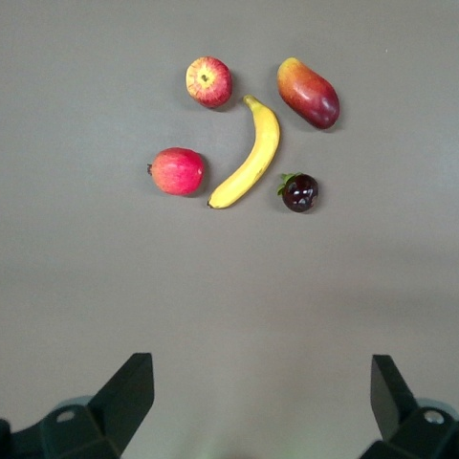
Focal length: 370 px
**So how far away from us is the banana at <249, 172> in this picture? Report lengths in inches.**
23.1 inches

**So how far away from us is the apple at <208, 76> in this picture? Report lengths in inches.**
21.6 inches

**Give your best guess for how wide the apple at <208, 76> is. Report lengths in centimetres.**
6.7 centimetres

